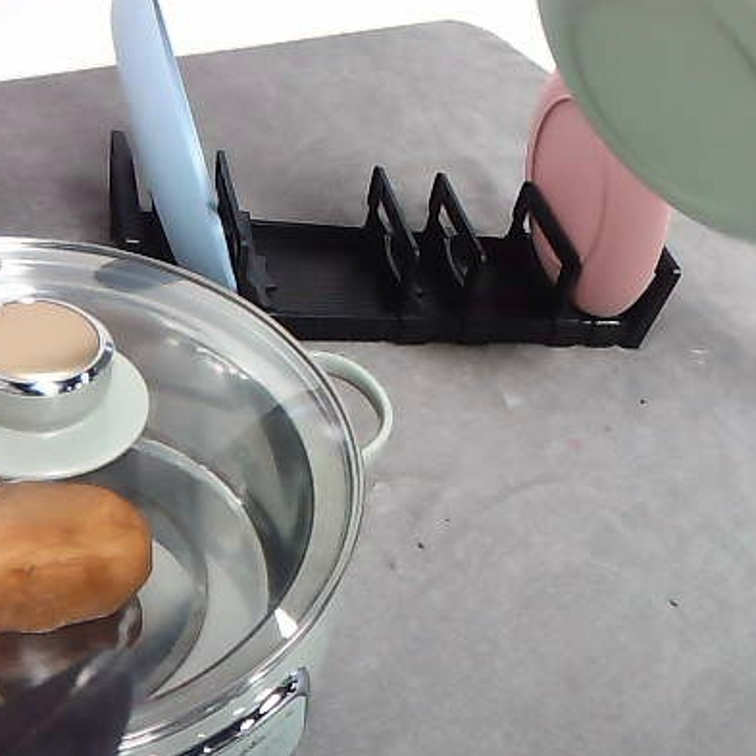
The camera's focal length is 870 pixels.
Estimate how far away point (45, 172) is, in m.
0.664
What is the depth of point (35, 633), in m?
0.376
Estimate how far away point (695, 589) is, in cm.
56.6
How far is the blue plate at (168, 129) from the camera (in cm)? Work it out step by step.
True span ≈ 3.6 cm
Edge pixels: (133, 153), (198, 135)
Apparent span = sqrt((198 - 133)^2 + (153 - 135)^2) = 67 px
Depth = focal length * true span / apparent span = 870 * 3.6 / 67 = 46.7 cm
